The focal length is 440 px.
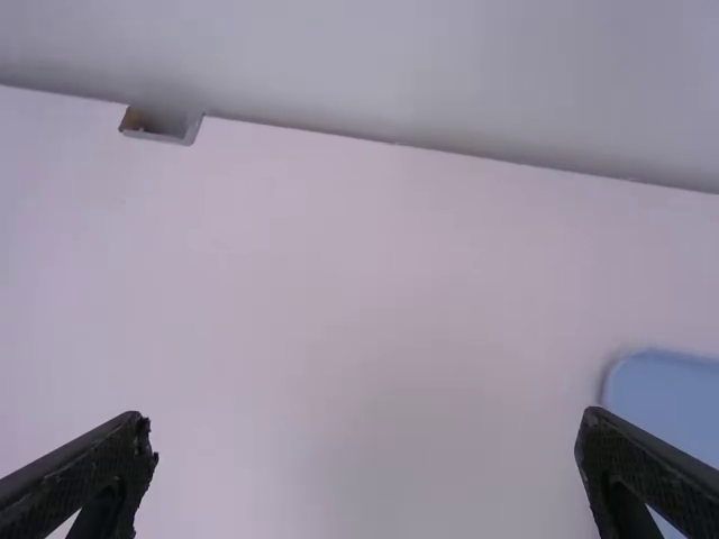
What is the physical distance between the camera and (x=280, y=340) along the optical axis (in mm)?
299

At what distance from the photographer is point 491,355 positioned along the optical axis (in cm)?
29.8

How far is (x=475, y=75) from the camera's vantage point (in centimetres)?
31.3

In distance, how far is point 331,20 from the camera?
0.292 meters

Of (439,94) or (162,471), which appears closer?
(162,471)

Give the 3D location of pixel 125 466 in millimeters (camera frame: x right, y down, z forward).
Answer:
(-47, 38, 86)

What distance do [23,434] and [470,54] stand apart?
381 millimetres

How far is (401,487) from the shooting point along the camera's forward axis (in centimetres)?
26.7

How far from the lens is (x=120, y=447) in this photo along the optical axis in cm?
8.5

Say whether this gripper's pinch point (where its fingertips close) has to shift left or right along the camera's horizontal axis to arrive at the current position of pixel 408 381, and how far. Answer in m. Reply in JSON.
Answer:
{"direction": "right", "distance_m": 0.031}

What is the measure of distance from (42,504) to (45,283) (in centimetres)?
30.4

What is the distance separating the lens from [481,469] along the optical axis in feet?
0.892

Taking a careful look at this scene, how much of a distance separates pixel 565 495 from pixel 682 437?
0.087 meters

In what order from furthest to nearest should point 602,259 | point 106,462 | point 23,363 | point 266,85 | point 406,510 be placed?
1. point 266,85
2. point 602,259
3. point 23,363
4. point 406,510
5. point 106,462

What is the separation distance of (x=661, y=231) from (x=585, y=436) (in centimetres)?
31.4

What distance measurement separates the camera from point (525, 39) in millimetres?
280

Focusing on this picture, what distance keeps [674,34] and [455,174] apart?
15.8 centimetres

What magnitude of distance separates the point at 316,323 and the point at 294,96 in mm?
191

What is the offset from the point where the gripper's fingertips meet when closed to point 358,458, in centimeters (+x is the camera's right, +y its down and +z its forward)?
(-0.2, 7.9, 17.8)

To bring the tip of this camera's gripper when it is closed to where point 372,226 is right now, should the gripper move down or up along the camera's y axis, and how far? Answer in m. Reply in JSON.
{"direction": "up", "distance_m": 0.071}

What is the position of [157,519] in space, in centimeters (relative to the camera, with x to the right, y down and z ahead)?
(-12.0, 14.5, 25.8)

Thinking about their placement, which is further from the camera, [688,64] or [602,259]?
[602,259]

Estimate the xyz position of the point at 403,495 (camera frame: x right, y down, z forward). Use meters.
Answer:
(0.026, 0.134, 0.266)

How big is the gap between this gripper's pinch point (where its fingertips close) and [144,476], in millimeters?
48

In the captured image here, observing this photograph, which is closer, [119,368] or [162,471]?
[162,471]

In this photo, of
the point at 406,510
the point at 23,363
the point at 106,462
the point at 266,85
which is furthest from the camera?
the point at 266,85

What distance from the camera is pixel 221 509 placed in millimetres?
261
